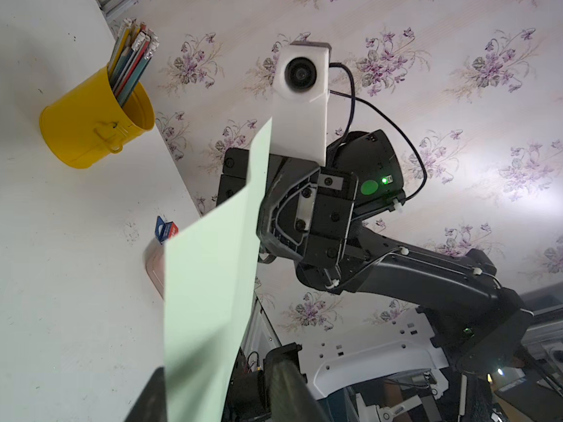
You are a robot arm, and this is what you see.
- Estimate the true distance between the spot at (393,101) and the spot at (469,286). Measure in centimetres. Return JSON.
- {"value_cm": 47.3}
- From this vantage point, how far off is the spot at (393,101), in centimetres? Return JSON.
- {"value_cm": 78.5}
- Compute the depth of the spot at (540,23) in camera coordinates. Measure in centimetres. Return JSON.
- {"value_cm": 73.9}
